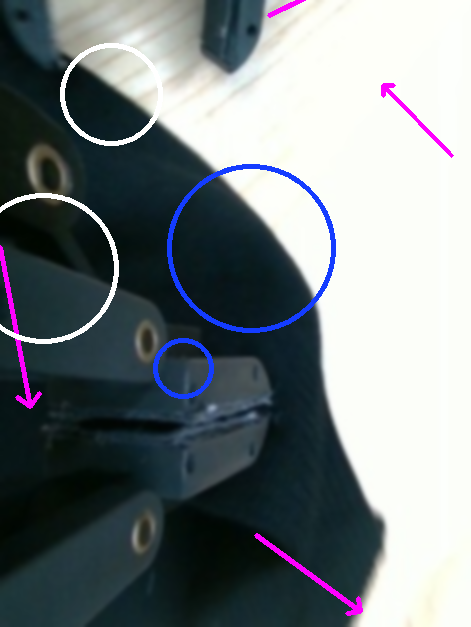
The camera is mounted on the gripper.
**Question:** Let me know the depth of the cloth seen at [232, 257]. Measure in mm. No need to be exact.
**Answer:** Around 142 millimeters.

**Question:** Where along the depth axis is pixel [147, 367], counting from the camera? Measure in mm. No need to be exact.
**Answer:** I'd say 74 millimeters.

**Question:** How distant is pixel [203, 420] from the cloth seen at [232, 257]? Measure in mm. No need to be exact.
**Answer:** About 66 millimeters.

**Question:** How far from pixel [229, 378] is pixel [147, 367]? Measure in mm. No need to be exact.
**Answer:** About 23 millimeters, straight-line.

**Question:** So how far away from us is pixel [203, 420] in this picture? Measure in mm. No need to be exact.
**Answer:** Close to 86 millimeters.

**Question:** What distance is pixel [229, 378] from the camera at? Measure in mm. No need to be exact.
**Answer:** Around 94 millimeters.

